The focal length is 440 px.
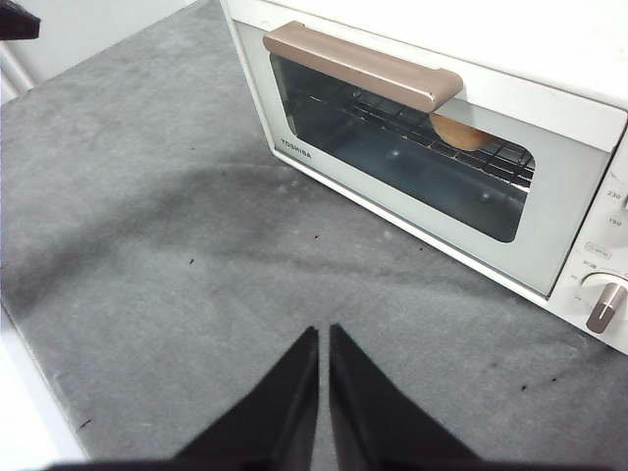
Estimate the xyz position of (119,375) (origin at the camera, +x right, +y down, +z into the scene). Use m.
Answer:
(-0.168, 0.117, 0.369)

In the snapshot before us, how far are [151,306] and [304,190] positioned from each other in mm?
188

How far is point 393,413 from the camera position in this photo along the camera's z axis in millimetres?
78

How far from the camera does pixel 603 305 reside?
25.0cm

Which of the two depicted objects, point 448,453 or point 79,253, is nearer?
point 448,453

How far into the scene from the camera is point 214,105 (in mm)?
589

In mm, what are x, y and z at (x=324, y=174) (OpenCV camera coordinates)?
(2, -59, 435)

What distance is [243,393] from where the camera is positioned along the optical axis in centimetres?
34.3

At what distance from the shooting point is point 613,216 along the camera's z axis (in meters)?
0.228

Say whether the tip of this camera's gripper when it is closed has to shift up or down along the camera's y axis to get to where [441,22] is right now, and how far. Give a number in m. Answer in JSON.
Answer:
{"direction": "up", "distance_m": 0.141}

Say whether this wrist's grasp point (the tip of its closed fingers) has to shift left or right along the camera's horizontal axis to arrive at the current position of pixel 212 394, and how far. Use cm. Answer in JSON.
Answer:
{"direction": "left", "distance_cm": 8.6}

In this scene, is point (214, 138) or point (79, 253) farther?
point (214, 138)

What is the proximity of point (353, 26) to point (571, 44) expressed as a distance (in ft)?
0.393

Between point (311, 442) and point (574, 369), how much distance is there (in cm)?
28.1

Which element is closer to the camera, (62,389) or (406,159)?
(62,389)

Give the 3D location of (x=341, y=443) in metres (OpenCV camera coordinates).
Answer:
(0.005, 0.050, 0.105)

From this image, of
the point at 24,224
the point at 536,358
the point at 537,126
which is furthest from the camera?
the point at 24,224

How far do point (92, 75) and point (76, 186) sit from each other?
25.6 centimetres

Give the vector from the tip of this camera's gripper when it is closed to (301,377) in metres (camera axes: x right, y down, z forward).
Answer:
(-0.005, 0.000, -0.032)

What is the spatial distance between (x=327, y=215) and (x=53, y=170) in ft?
1.190

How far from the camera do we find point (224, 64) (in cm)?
64.9

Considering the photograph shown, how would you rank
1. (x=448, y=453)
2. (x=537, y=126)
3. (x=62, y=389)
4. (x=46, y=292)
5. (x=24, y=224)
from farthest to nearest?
(x=24, y=224), (x=46, y=292), (x=62, y=389), (x=537, y=126), (x=448, y=453)

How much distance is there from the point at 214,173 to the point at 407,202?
0.802 ft

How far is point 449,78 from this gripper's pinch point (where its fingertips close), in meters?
0.170

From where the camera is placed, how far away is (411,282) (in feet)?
1.251

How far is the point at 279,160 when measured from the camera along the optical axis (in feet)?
1.652

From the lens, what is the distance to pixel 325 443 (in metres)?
0.313
